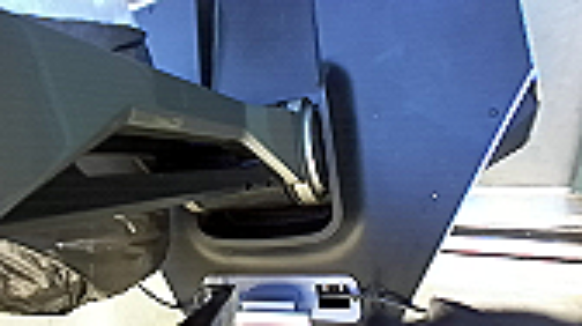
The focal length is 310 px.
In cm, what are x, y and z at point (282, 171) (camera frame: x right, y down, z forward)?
(-0.8, 0.8, 30.3)

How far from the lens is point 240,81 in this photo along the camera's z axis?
0.48 metres

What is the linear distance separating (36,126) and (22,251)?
0.585 ft

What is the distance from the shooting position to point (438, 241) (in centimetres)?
36.2

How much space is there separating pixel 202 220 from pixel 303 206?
14.8 centimetres

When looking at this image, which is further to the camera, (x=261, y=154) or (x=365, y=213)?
(x=365, y=213)

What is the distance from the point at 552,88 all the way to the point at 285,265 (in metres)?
0.53

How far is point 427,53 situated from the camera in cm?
37.5

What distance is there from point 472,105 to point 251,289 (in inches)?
14.14

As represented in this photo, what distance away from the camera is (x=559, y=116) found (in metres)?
0.54

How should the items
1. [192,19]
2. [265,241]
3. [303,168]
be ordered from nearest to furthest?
[303,168] → [265,241] → [192,19]

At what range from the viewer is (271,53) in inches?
18.35

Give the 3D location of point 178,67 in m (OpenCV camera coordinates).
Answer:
(-0.183, -0.157, 0.514)

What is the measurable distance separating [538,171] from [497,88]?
12.27 inches

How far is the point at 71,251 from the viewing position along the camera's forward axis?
25.2 centimetres

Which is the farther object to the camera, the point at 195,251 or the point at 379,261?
the point at 195,251

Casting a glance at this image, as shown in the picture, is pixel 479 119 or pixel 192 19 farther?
pixel 192 19

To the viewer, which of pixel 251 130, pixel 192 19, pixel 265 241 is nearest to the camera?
pixel 251 130

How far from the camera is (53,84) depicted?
4.69 inches

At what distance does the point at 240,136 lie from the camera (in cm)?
24.9

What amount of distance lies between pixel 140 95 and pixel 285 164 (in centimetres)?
16.5

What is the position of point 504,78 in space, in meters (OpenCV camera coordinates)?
(0.239, -0.095, 0.351)

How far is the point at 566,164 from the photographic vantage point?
21.55 inches
